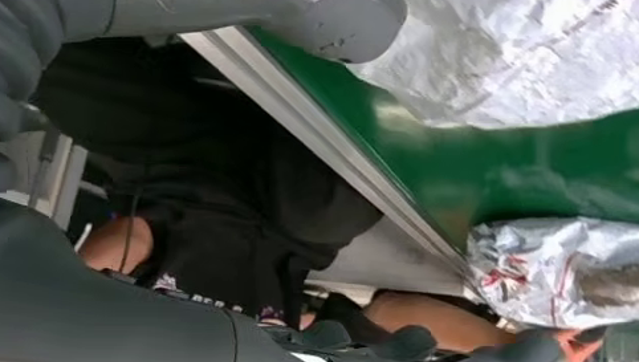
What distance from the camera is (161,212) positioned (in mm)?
987

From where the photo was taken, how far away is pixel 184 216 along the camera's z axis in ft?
3.211

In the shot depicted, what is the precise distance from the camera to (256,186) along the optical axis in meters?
0.953

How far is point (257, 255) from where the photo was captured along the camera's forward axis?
0.988 meters

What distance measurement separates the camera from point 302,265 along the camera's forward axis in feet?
3.424

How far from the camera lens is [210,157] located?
96.0 cm

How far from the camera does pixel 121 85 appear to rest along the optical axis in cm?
96.4

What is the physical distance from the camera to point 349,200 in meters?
0.595
